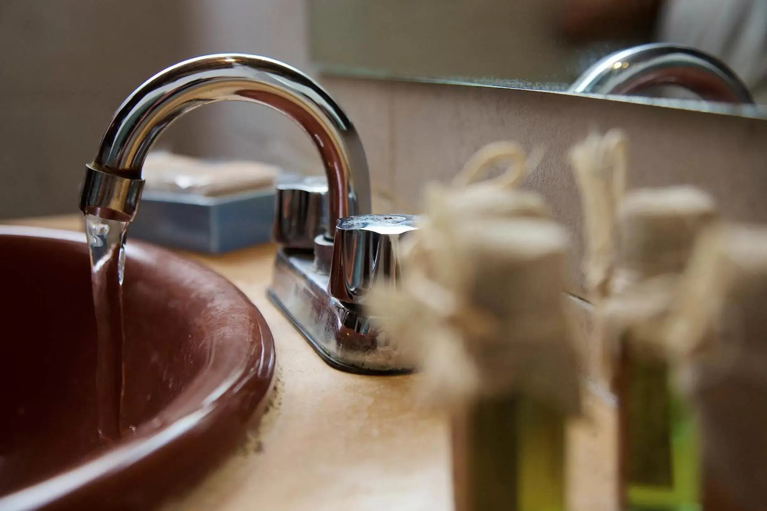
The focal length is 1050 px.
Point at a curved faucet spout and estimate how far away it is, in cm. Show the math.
Pixel: (225, 86)
Endpoints: (103, 136), (352, 125)
Apparent size = √((352 - 103)² + (136 - 125)²) = 249 px
Actual size ≈ 11.7 cm
Distance from the camera = focal length · actual size / apparent size = 1050 · 11.7 / 249 = 49.3 cm
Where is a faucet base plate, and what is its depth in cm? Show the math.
Pixel: (330, 320)
Endpoints: (275, 267), (395, 374)
Apparent size = √((395 - 275)² + (374 - 267)²) = 161 px
Actual size ≈ 7.6 cm
Distance from the camera = focal length · actual size / apparent size = 1050 · 7.6 / 161 = 49.6 cm
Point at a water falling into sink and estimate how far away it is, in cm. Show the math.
Pixel: (108, 317)
Endpoints: (103, 218), (110, 441)
Apparent size = √((110 - 103)² + (441 - 218)²) = 223 px
Actual size ≈ 10.8 cm
Distance from the camera = focal length · actual size / apparent size = 1050 · 10.8 / 223 = 50.9 cm
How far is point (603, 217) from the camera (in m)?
0.353
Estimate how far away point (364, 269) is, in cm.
46.8
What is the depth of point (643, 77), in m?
0.439
